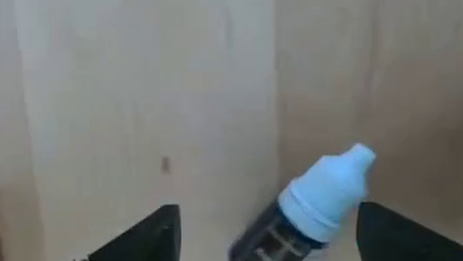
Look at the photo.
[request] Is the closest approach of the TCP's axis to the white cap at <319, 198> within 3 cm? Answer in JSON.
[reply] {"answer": true}
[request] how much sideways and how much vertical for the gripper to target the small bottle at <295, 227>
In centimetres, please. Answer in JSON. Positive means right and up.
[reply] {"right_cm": 0.8, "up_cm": -0.3}
